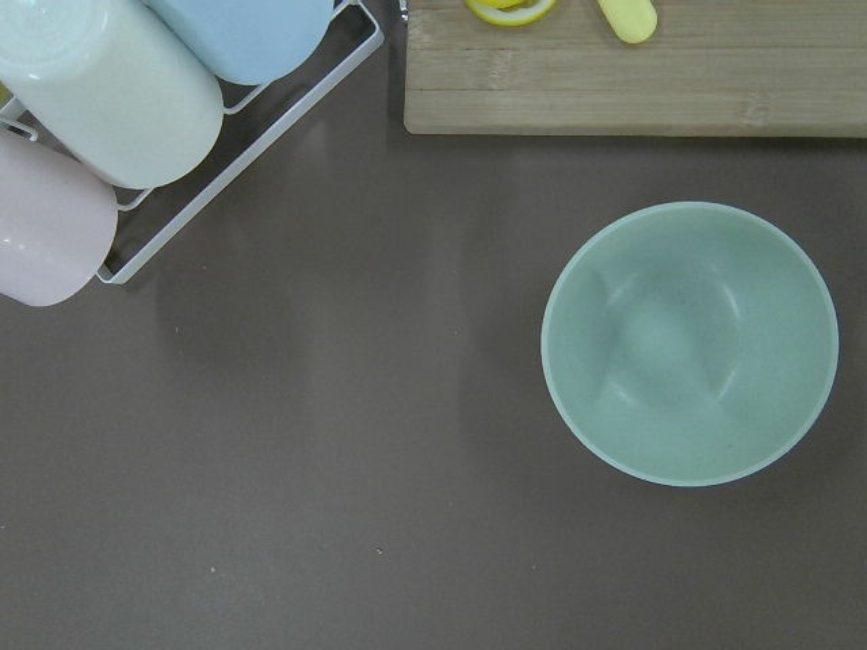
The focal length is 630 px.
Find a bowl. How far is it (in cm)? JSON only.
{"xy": [691, 321], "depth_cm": 35.2}
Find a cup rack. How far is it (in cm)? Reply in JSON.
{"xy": [260, 114], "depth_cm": 38.3}
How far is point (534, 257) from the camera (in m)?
0.366
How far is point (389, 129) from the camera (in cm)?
37.5
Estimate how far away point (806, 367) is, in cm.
30.6
